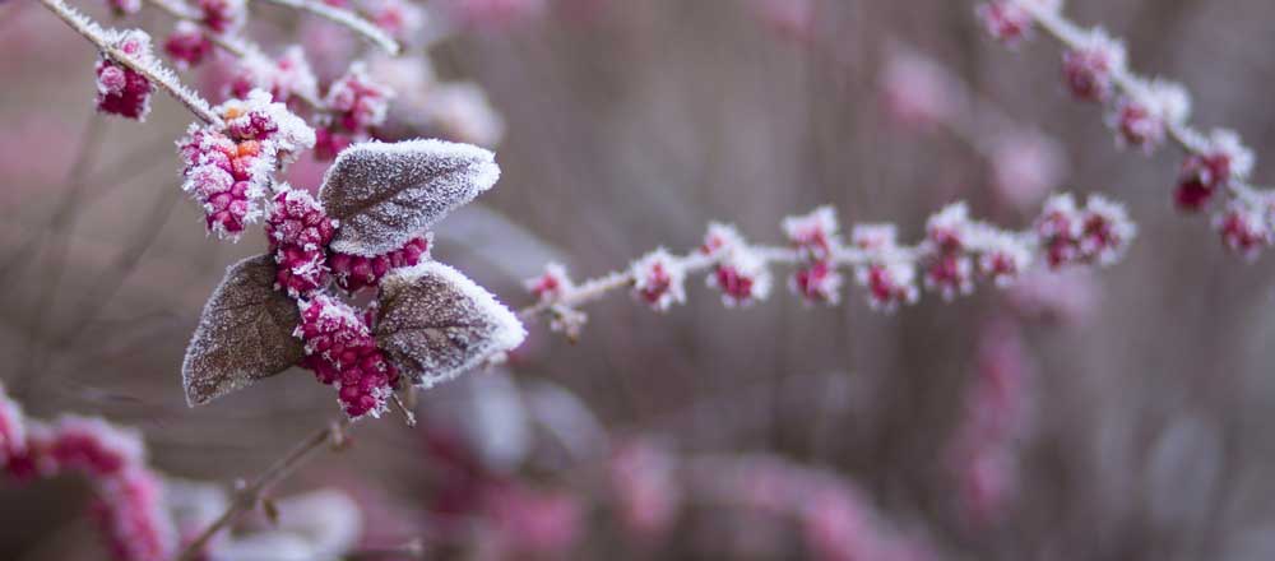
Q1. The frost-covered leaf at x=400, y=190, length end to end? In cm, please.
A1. 2 cm

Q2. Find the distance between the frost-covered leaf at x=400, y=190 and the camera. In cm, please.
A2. 20 cm

